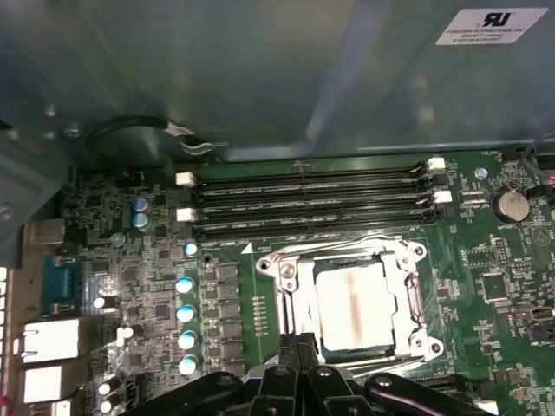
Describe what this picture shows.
A black gripper reaches in from the bottom edge over a green circuit board fitted inside a grey metal case.

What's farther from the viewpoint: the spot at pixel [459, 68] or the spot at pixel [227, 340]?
the spot at pixel [227, 340]

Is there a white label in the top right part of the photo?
Yes, there is.

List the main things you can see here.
Motherboard, CPU socket, memory slots, coin battery, capacitors, ports, white label, metal case, black gripper

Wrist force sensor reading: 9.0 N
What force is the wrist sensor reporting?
9.0 N

